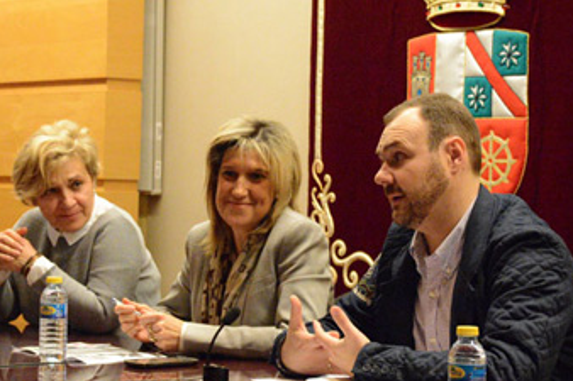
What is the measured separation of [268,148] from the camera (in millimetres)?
3204

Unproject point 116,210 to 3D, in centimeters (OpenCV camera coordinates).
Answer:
(-54, 6, 378)

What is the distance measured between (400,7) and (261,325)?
156cm

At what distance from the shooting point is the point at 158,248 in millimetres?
5237

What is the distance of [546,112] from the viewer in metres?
3.85

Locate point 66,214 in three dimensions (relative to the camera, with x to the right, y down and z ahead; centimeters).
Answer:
(-68, 7, 368)

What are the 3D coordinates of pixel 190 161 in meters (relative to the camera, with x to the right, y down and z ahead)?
(-0.41, -0.12, 5.14)

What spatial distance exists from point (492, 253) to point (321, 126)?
82.2 inches

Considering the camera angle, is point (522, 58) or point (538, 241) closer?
point (538, 241)

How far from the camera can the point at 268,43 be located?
15.9 ft

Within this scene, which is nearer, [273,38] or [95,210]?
[95,210]

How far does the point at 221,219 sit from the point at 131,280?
0.53 meters

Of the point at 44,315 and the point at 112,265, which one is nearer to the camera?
the point at 44,315

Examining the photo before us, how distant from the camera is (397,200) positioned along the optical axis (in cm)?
261

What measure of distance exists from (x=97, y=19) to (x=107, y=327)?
1.98m

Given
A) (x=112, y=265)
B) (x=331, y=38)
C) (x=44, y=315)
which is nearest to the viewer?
(x=44, y=315)

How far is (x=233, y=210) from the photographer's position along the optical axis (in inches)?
126

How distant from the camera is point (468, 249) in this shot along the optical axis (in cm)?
250

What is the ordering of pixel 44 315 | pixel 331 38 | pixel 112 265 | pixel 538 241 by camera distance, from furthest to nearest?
1. pixel 331 38
2. pixel 112 265
3. pixel 44 315
4. pixel 538 241

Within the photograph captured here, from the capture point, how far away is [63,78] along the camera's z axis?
17.1 ft

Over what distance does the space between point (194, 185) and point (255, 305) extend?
2.03m

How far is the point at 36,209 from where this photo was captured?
13.1ft

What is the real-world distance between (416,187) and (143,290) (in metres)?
1.43
